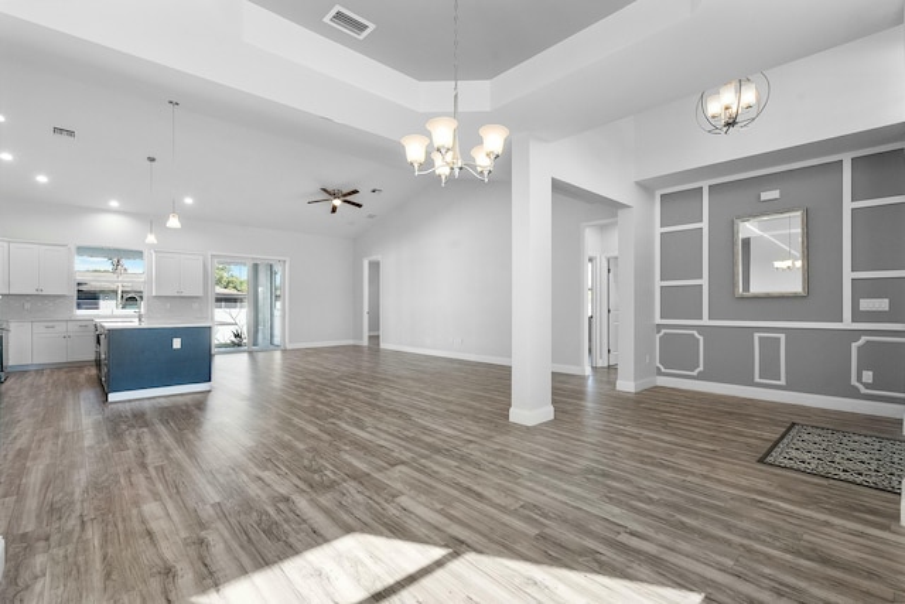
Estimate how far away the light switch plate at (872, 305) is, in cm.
417.2
